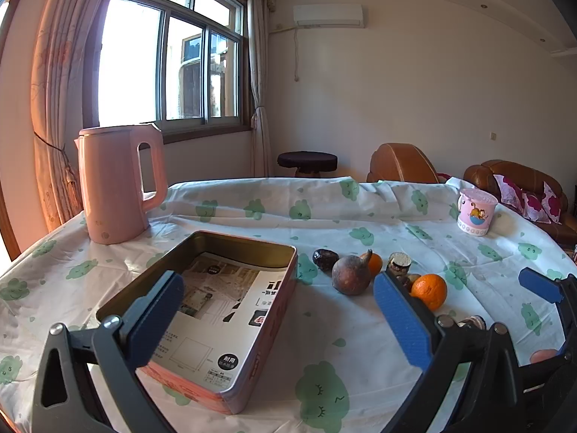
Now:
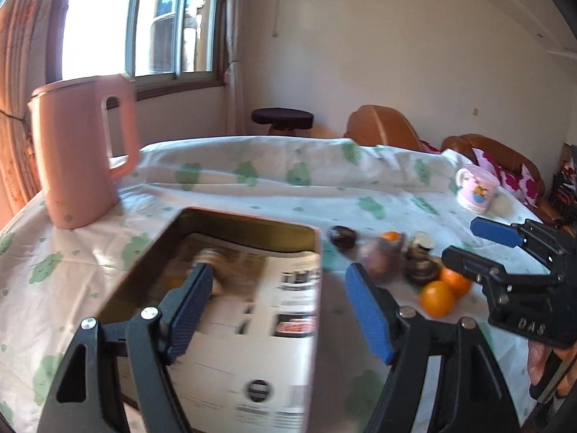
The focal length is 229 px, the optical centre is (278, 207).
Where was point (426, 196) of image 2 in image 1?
[422, 224]
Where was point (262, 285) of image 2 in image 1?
[250, 290]
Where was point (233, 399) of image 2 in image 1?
[208, 366]
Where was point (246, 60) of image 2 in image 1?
[271, 105]
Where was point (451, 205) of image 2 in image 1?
[448, 230]
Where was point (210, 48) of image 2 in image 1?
[235, 93]
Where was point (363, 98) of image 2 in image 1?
[383, 137]
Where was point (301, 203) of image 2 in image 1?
[298, 233]
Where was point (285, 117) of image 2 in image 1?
[309, 160]
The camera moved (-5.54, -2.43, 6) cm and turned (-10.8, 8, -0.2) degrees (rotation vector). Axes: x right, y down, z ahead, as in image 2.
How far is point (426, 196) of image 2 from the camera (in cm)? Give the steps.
In image 1: (422, 224)
Lens distortion: too large to triangulate
Depth by eye ≈ 39.8 cm
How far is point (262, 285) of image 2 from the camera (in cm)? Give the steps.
In image 1: (250, 290)
Lens distortion: small
Without the rotation = (250, 290) rotated by (10.8, -8, 0.2) degrees = (219, 245)
Parallax in x = 219 - 262 = -43 px
Pixels from centre = 219 - 278 = -59 px
Depth = (focal length * move right - pixels from centre * move ahead) / parallax = (229 * (-5.54) - (-59) * 6) / (-43) = (-1268.66 - (-354)) / (-43) = -914.66 / (-43) = 21.3 cm
